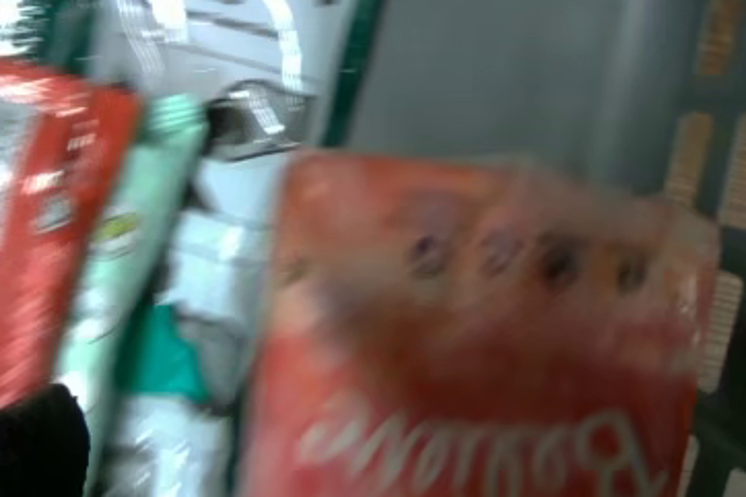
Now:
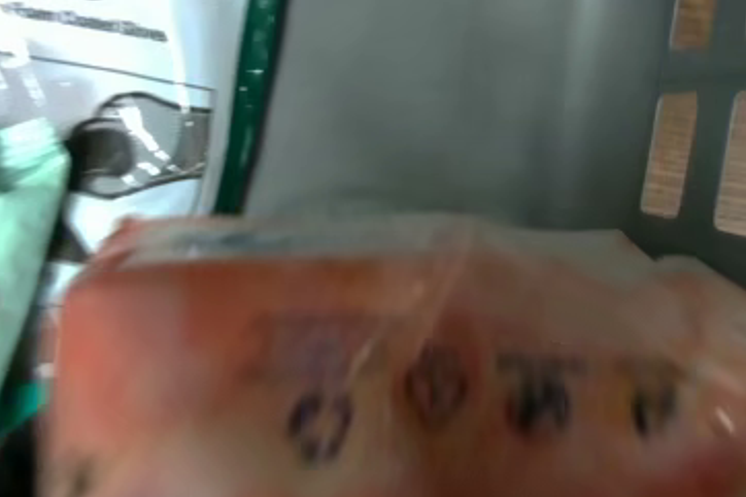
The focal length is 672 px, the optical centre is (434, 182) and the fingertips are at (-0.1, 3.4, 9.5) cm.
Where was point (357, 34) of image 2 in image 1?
[435, 47]
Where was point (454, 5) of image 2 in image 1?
[517, 28]
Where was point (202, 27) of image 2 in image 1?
[315, 32]
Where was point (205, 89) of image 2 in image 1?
[314, 81]
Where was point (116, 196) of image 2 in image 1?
[235, 160]
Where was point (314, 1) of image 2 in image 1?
[402, 18]
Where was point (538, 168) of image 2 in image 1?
[576, 167]
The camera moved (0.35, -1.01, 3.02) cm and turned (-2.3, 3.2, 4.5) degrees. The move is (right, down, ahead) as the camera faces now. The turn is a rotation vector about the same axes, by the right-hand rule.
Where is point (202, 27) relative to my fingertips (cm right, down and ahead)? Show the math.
Same point in image 1: (315, 32)
Lens distortion: small
Corrected for the turn = (315, 32) rotated by (2.3, -3.2, -4.5) degrees = (262, 13)
Disparity in x = 262 - 202 = 60 px
Pixels from centre = 262 - 434 = -172 px
Depth = (focal length · move right - pixels from centre · move ahead) / disparity = (672 · 0.35 - (-172) · 3.02) / 60 = (235.2 - (-519.44)) / 60 = 754.64 / 60 = 12.6 cm
Right of the camera = (x - centre x) · depth / focal length = (202 - 434) · 12.6 / 672 = -4.3 cm
Down from the camera = (y - centre y) · depth / focal length = (27 - 182) · 12.6 / 672 = -2.9 cm
Offset = (right, down, depth) - fingertips = (-4.3, -2.9, 12.6) - (-0.1, 3.4, 9.5) = (-4.2, -6.3, 3.1) cm
Between the fingers? no
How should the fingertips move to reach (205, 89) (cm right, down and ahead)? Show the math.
Same point in image 1: (314, 81)
Lens distortion: small
Corrected for the turn = (314, 81) rotated by (2.3, -3.2, -4.5) degrees = (265, 63)
Disparity in x = 265 - 205 = 60 px
Pixels from centre = 265 - 434 = -169 px
Depth = (focal length · move right - pixels from centre · move ahead) / disparity = (672 · 0.35 - (-169) · 3.02) / 60 = (235.2 - (-510.38)) / 60 = 745.58 / 60 = 12.4 cm
Right of the camera = (x - centre x) · depth / focal length = (205 - 434) · 12.4 / 672 = -4.2 cm
Down from the camera = (y - centre y) · depth / focal length = (89 - 182) · 12.4 / 672 = -1.7 cm
Offset = (right, down, depth) - fingertips = (-4.2, -1.7, 12.4) - (-0.1, 3.4, 9.5) = (-4.1, -5.1, 2.9) cm
Between the fingers? no
